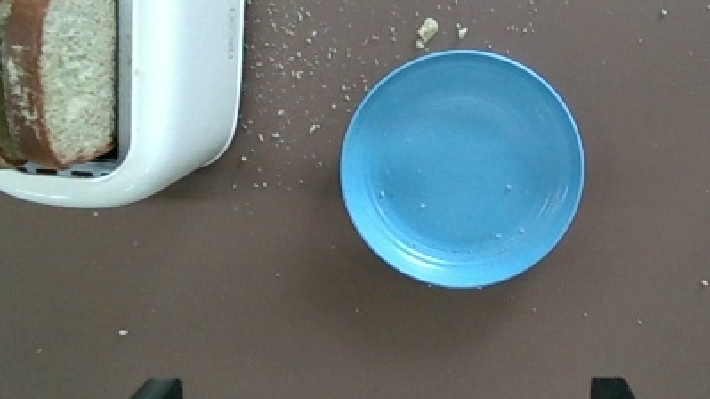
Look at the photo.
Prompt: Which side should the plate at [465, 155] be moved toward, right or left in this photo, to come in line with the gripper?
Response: left

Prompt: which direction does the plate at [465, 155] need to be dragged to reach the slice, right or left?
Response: left

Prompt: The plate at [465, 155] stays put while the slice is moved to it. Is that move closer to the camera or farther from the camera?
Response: farther

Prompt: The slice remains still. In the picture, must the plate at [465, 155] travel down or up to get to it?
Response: up

